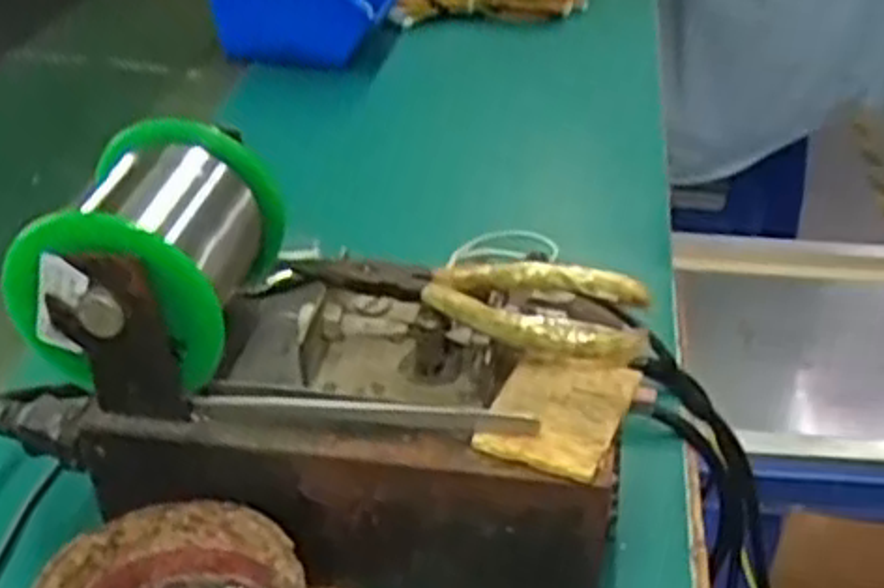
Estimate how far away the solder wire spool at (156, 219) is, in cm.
35.4
